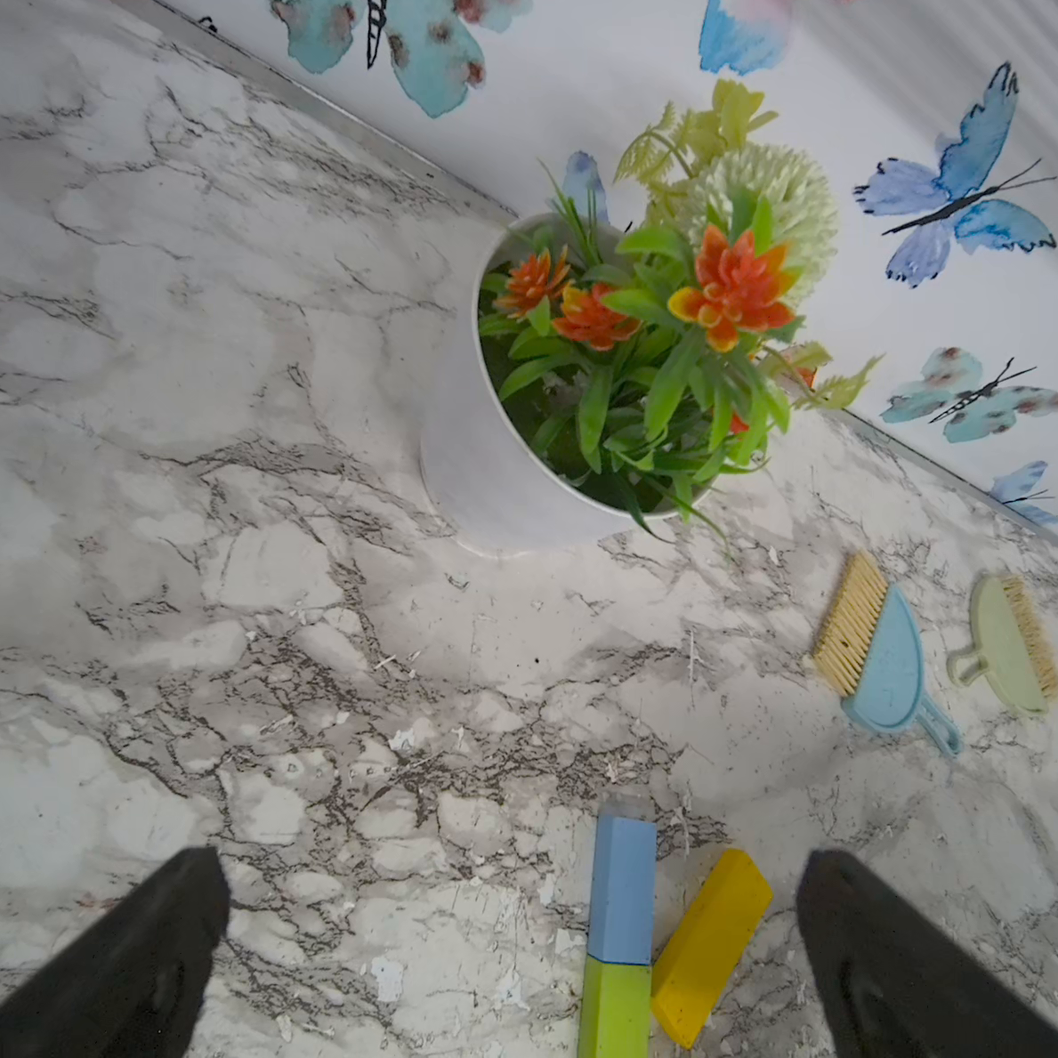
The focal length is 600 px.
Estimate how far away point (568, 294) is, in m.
0.204
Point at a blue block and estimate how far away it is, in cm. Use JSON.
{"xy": [625, 841], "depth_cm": 30.8}
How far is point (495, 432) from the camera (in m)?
0.219
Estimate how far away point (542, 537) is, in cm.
26.6
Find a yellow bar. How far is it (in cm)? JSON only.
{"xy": [721, 922], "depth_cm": 32.2}
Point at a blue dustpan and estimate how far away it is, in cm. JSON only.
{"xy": [886, 704], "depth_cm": 44.8}
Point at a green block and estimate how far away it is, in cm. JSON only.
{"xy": [614, 985], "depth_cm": 28.7}
